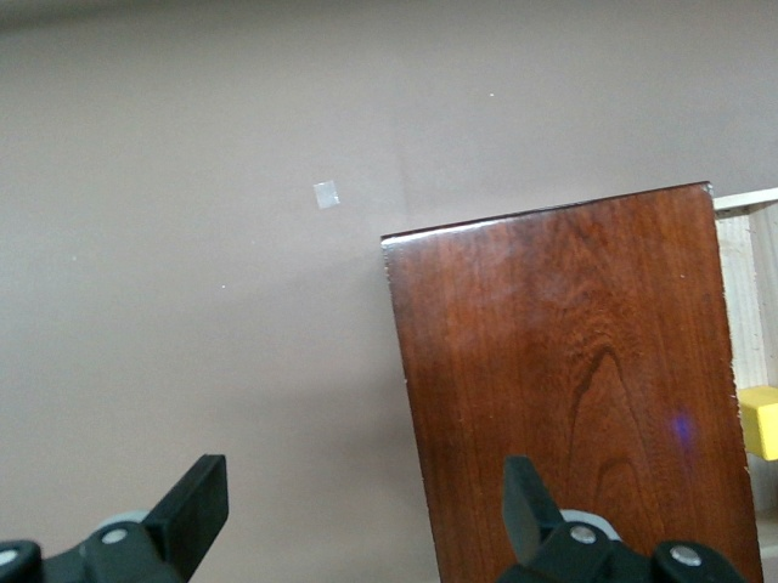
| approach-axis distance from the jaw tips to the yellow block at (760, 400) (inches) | 10.2 |
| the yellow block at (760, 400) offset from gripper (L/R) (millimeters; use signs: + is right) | +345 |
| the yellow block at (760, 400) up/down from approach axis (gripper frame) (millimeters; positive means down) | +55 |
